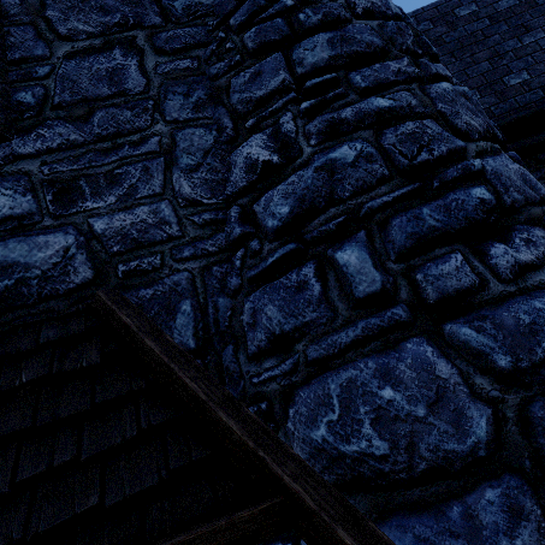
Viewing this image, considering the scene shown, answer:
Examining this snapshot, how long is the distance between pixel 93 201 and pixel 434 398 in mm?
2670

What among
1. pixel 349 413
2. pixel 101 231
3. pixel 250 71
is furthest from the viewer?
pixel 250 71

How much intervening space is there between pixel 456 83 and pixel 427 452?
312 centimetres

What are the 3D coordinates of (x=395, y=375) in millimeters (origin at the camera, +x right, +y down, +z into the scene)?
(636, 525, 2086)

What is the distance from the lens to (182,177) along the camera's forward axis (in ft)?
10.1

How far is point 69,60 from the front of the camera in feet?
10.9

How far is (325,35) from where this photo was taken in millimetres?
3148

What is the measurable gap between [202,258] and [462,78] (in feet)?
17.2

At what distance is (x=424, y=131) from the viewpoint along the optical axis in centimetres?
271

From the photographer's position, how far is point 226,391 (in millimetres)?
1935

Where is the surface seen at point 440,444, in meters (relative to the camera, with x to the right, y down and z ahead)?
(0.80, 0.80, 1.94)

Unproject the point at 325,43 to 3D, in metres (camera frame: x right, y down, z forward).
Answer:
(0.45, -1.97, 3.10)

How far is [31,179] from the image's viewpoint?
296cm

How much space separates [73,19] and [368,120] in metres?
3.05

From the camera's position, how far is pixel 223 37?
3446 millimetres

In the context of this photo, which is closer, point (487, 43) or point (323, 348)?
point (323, 348)

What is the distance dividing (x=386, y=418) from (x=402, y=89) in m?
2.44

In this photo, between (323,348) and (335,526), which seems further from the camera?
(323,348)

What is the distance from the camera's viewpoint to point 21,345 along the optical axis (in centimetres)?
233

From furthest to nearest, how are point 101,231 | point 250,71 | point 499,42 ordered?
point 499,42
point 250,71
point 101,231

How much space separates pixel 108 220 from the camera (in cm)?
291

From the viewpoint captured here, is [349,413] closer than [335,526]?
No

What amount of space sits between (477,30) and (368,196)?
5.31 metres
